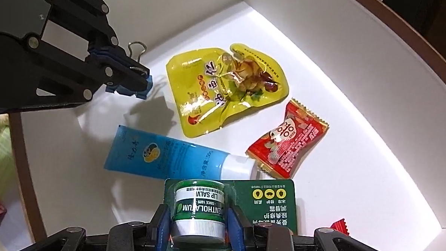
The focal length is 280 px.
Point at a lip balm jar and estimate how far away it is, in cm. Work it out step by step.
Location: (200, 212)
Opposite edges: (198, 180), (198, 247)
Apparent size = 247 - 180 = 67 px
Physical size ~ 3.5 cm
Depth = focal length * physical size / apparent size = 280 * 3.5 / 67 = 14.6 cm
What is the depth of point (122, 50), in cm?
20.1
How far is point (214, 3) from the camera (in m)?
0.300
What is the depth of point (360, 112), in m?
0.226
